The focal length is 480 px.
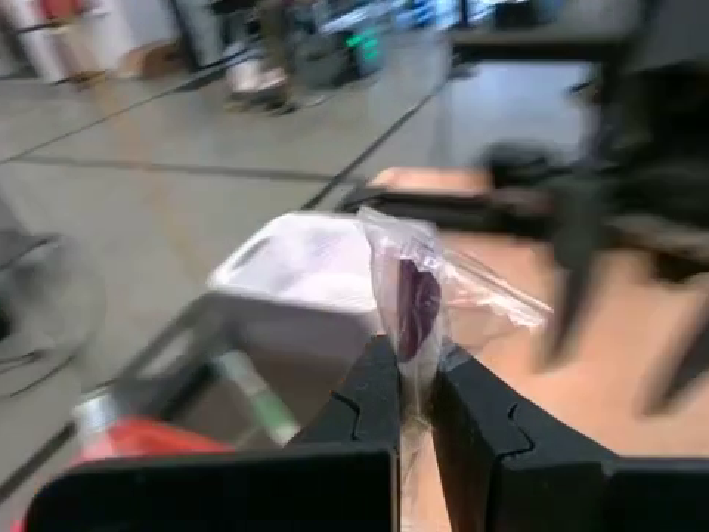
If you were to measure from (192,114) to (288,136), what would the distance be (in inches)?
64.92

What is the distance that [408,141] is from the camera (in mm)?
3270

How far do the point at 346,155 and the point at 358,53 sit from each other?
6.307 feet

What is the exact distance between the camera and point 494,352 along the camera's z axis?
45.3 centimetres

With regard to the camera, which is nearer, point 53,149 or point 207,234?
point 207,234

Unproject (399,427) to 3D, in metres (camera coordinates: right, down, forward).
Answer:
(0.006, 0.022, 0.065)

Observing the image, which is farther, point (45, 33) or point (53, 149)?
point (45, 33)

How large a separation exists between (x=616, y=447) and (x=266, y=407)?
0.288 m

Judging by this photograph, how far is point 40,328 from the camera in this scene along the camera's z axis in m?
2.157

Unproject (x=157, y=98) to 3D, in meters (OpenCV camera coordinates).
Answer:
(-2.246, -1.912, 5.513)

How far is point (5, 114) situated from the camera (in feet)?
17.677

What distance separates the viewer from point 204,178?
3339 millimetres

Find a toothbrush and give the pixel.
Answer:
[406,302]

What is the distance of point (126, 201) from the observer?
3245mm

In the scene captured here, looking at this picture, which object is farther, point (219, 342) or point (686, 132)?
point (219, 342)

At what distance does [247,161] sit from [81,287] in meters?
1.487

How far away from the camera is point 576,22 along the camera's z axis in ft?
2.915

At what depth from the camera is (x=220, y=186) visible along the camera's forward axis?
10.377ft
